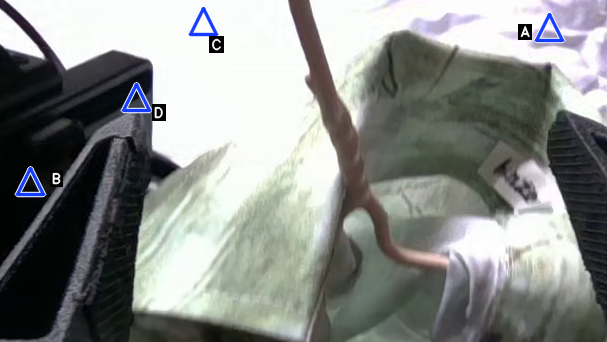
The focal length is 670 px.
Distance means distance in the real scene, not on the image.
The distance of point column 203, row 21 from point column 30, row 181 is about 54 cm.
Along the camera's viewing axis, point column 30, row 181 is 18 cm out.
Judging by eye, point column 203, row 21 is 69 cm from the camera.
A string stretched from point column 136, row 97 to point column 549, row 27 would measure 59 cm.
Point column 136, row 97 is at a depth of 22 cm.
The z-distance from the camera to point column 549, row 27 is 71 cm.
